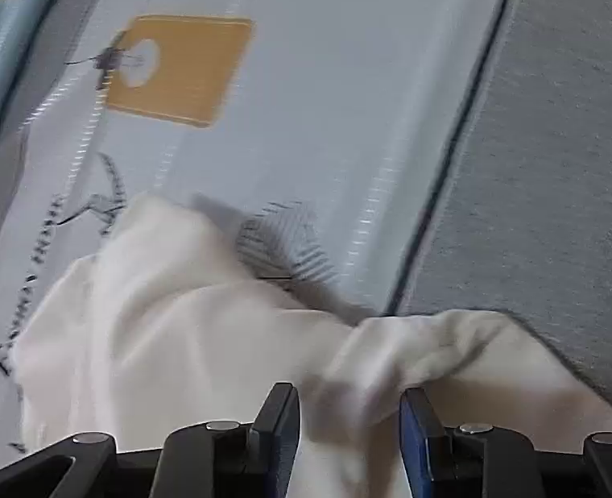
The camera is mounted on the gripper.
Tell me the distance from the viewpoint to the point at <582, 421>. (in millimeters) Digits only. 154
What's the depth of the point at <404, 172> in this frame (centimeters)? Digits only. 21.2
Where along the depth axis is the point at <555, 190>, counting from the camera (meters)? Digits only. 0.176
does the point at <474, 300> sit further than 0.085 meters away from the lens yes
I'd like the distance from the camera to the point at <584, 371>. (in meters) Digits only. 0.158
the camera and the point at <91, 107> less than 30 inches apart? yes
